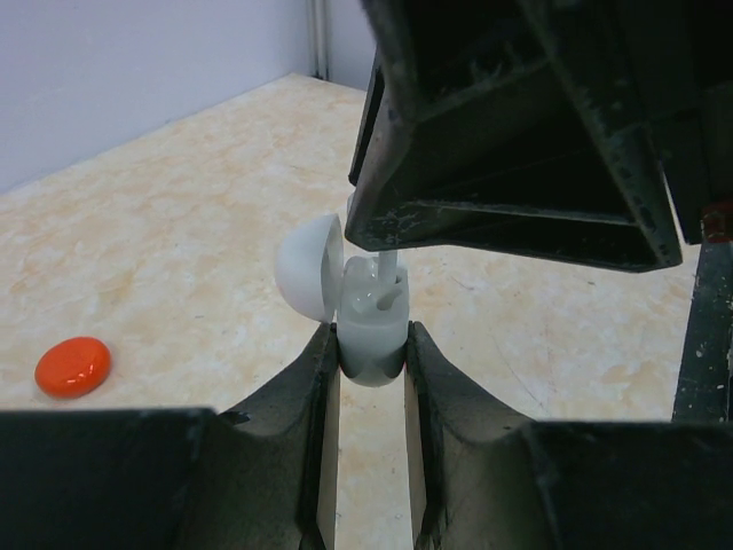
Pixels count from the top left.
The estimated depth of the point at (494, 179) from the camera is 0.088 m.
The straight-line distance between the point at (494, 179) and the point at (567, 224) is 0.023 m.
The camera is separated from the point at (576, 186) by 0.078 m.
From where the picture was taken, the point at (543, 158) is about 0.080 m away.
